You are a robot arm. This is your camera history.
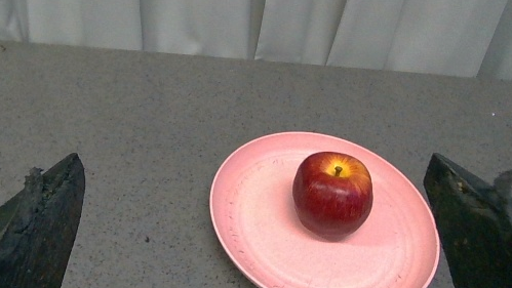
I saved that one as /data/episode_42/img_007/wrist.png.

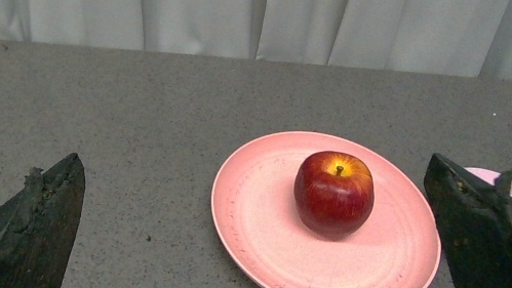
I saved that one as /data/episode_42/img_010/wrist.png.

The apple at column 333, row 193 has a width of 0.073 m.
